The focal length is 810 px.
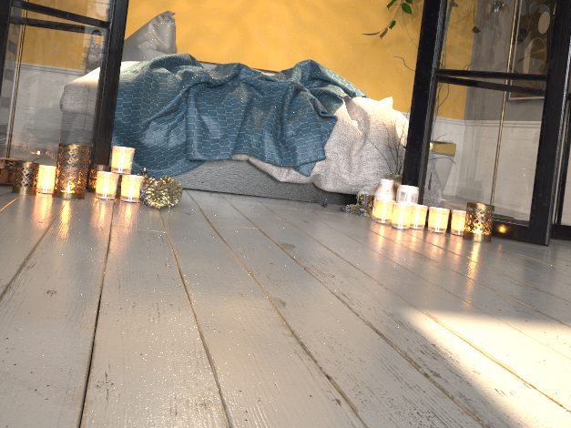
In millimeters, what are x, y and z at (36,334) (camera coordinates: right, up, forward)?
(-345, -167, 1130)

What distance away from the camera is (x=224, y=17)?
19.3 feet

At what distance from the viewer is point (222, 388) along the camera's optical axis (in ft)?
3.30

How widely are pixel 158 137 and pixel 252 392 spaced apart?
2750mm

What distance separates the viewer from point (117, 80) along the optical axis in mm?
3203

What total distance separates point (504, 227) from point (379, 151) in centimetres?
80

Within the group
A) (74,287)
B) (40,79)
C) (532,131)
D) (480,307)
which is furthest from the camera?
(532,131)

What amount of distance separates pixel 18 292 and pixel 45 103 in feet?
5.65

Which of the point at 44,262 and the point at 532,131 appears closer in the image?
the point at 44,262

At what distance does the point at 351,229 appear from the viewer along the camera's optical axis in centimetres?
298

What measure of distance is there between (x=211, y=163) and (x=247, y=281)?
218 centimetres

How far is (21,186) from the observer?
2.82 m

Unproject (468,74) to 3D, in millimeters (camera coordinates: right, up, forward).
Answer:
(760, 580, 3333)

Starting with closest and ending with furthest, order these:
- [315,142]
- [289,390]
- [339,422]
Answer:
[339,422] < [289,390] < [315,142]

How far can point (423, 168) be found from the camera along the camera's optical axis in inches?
136

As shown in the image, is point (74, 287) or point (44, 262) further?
point (44, 262)

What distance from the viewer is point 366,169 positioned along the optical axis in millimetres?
3793

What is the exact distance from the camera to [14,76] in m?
2.79

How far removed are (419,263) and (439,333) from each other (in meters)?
0.86

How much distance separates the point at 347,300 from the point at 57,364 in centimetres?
75

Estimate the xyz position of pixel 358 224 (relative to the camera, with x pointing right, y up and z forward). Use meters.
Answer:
(0.29, -0.04, 3.20)

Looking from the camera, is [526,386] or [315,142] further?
[315,142]

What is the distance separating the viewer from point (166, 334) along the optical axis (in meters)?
1.22
